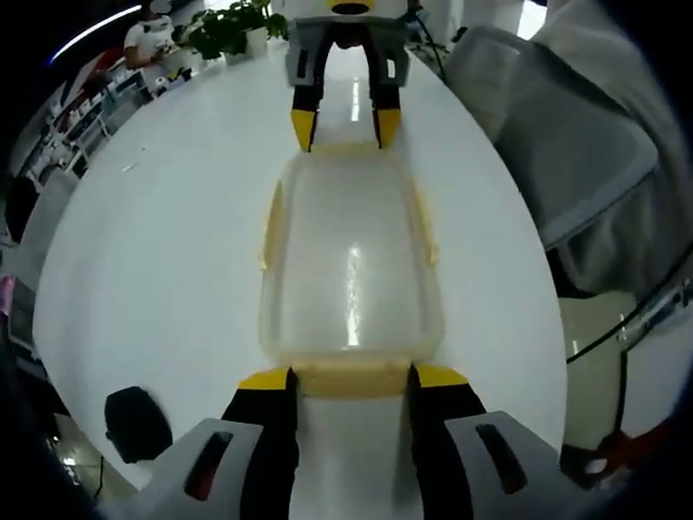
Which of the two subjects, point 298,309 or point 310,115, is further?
point 310,115

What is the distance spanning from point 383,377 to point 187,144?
378 mm

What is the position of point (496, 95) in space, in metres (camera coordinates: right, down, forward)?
(0.231, -0.265, 0.240)

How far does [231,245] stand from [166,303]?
0.260 ft

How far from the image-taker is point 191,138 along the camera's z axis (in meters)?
0.252

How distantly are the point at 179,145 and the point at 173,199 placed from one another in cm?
14.2

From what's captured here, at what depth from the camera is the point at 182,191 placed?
0.198m

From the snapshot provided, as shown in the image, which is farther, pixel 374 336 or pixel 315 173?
pixel 315 173

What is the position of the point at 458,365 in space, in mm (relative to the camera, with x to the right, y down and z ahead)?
(67, 66, 124)

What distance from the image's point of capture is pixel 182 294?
5.77 inches

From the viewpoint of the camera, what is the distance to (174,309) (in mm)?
141

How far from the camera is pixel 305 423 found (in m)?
0.111

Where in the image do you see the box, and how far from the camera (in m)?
(349,260), 0.155 m

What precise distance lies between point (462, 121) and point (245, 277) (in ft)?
1.032

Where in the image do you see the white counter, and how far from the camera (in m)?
(162,249), 0.165 m

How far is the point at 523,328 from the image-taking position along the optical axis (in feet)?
0.427

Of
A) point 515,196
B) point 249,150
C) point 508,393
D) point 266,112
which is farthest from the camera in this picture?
point 266,112

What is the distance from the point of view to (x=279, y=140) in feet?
0.728

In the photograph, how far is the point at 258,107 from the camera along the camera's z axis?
0.886ft
